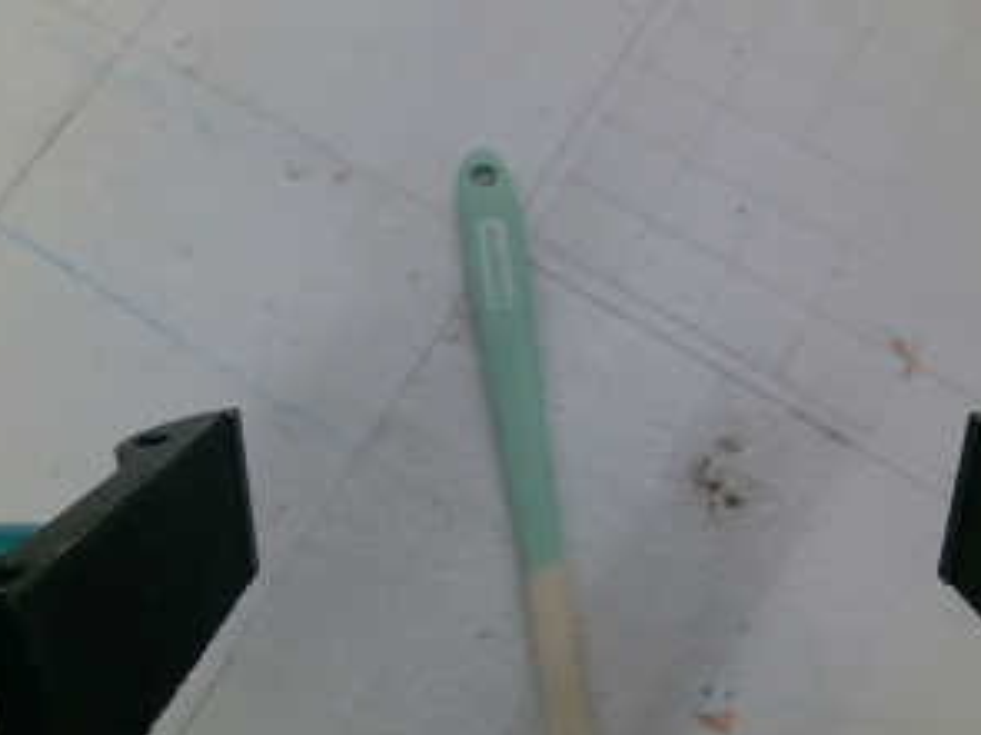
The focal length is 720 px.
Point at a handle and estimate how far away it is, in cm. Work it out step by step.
Pixel: (493, 234)
Opposite edges: (480, 150), (540, 568)
Apparent size = sqrt((540 - 480)^2 + (568 - 150)^2) = 422 px
Real size: about 10.9 cm
Depth = focal length * real size / apparent size = 720 * 10.9 / 422 = 18.6 cm
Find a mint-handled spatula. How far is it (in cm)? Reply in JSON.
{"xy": [513, 364], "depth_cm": 18.0}
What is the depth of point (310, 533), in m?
0.18
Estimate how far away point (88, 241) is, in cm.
19.5
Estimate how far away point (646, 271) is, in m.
0.18
